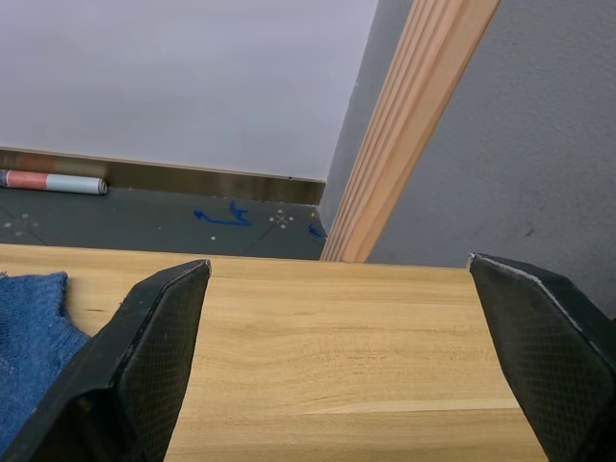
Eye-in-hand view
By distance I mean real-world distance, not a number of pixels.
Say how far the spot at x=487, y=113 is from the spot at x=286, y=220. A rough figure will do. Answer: Around 66 cm.
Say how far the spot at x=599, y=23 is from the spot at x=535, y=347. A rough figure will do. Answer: Around 49 cm.
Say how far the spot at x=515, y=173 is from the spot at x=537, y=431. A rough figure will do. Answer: Around 52 cm.
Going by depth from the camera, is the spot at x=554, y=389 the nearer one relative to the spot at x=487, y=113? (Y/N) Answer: Y.
